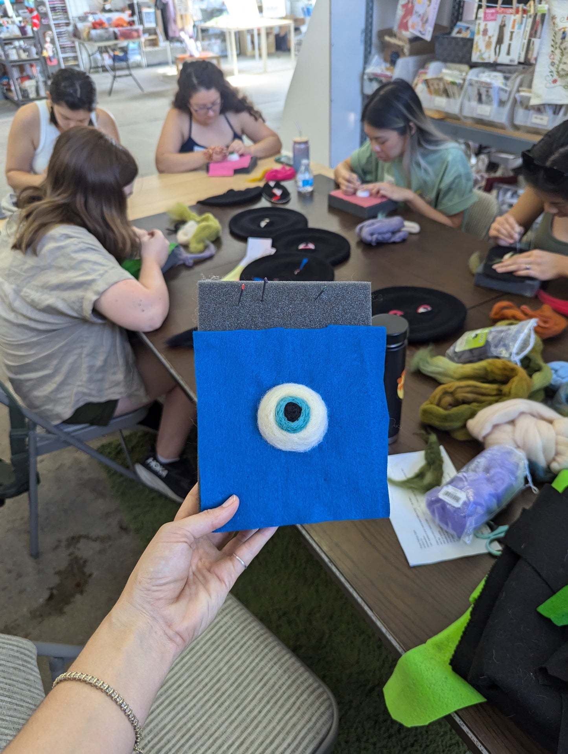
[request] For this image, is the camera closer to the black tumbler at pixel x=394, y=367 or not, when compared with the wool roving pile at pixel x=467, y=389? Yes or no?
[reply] yes
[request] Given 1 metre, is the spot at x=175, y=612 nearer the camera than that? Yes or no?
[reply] yes
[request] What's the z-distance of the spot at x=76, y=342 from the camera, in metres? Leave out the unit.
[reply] 1.235
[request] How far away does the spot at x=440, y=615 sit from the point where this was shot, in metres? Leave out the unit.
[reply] 0.669
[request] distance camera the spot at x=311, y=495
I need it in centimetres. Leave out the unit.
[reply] 61.2
